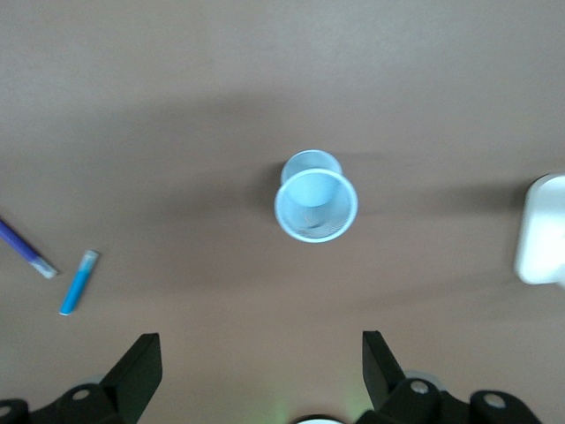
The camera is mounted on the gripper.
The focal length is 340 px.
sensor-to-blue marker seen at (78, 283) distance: 53.5 cm
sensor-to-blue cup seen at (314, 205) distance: 47.7 cm
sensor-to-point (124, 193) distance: 48.3 cm
